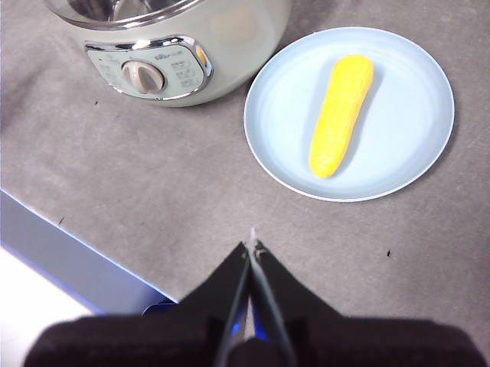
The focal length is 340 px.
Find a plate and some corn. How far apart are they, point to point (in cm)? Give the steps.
Plate: at (414, 130), depth ≈ 34.4 cm
Corn: at (341, 114), depth ≈ 33.0 cm
Difference across the image ≈ 7.8 cm
Depth difference = 34.4 - 33.0 = 1.4 cm
Straight-line distance = sqrt(difference across the image^2 + depth difference^2) = sqrt(7.8^2 + 1.4^2) = 7.9 cm
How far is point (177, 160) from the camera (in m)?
0.396
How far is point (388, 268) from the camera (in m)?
0.306
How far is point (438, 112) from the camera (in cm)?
33.8
